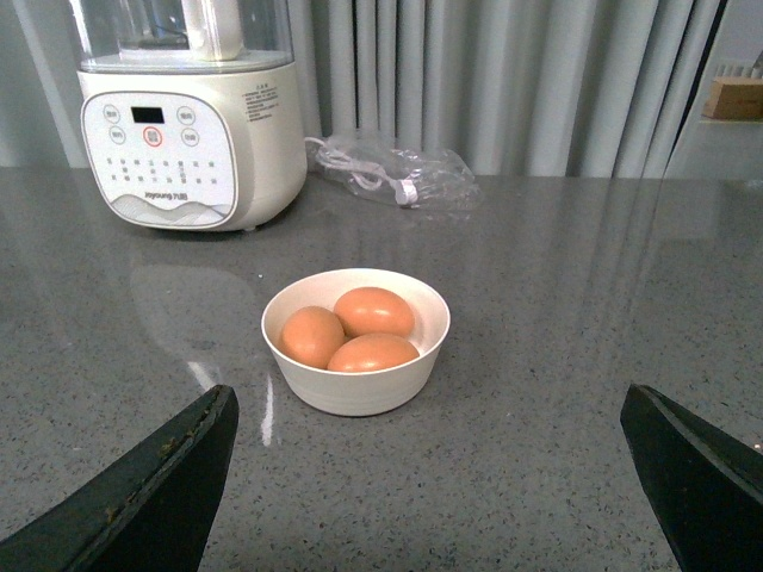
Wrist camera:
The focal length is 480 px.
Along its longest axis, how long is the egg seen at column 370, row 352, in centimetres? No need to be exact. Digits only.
5
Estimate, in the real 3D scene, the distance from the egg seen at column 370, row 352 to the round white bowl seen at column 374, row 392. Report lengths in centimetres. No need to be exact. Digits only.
2
